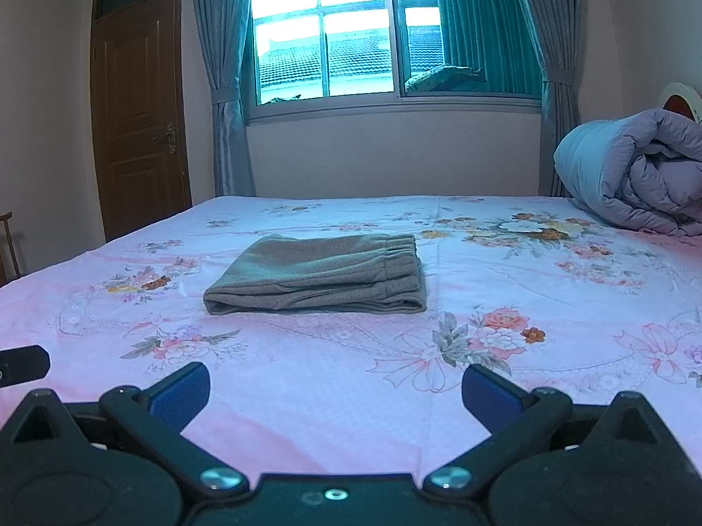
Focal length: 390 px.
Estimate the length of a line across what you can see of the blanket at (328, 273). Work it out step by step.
Actual size ≈ 30.0 cm
Edges: (223, 274), (422, 273)
Size in the image = √((422 − 223)² + (274 − 273)²) = 199 px
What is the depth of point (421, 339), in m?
0.42
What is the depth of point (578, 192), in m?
1.07
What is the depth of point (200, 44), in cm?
186.7
